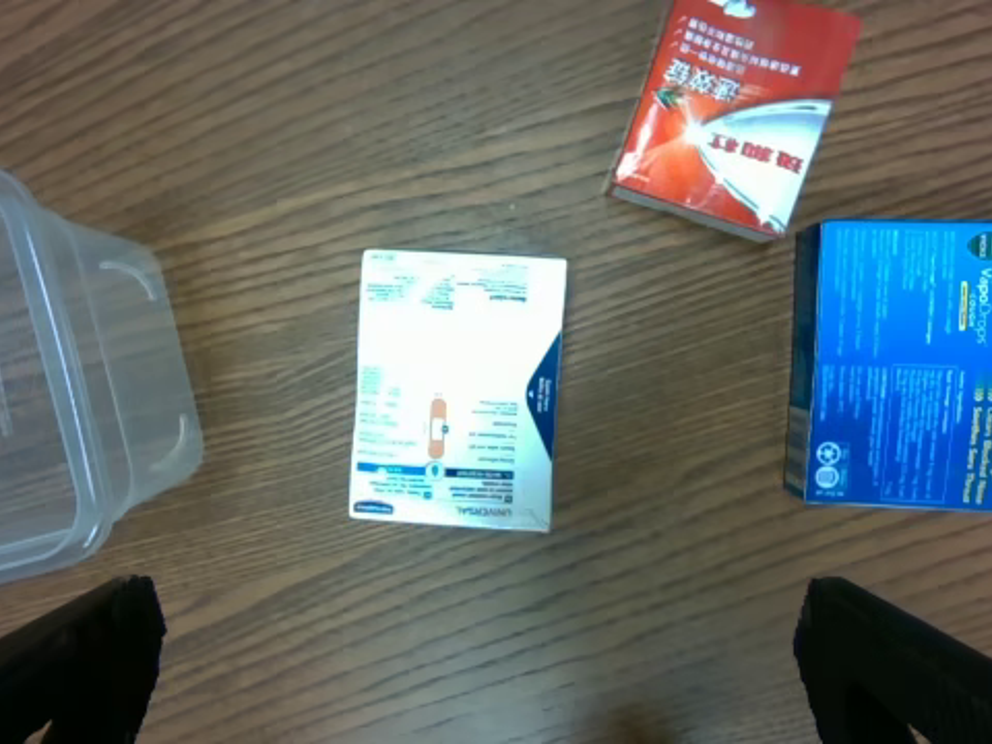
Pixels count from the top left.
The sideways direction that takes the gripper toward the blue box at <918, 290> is right.
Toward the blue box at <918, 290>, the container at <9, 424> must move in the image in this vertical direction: up.
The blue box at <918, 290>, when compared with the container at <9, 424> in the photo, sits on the right.
